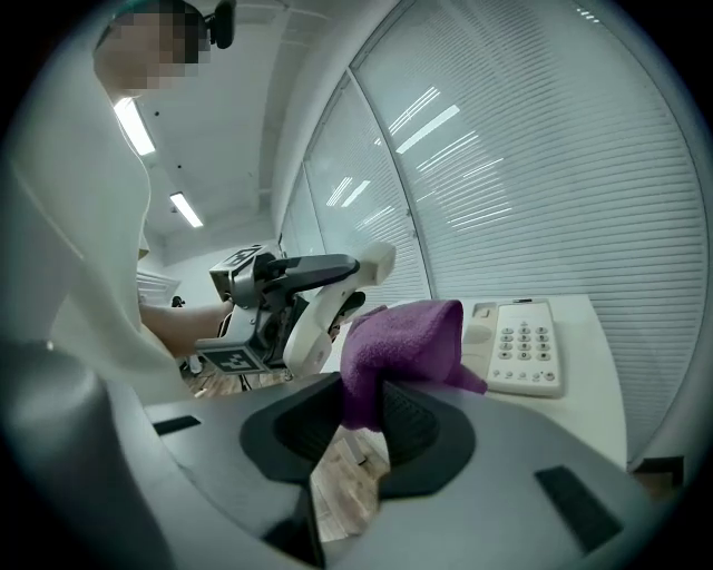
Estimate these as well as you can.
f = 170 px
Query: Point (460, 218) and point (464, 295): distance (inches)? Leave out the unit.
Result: 12.6
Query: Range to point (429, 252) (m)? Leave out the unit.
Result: 0.749
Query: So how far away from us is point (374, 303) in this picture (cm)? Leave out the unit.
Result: 120.6
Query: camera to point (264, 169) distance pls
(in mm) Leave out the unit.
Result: 2699
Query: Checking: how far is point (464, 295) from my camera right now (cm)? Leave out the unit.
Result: 65.6
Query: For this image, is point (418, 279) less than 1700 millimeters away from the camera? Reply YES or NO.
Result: YES.
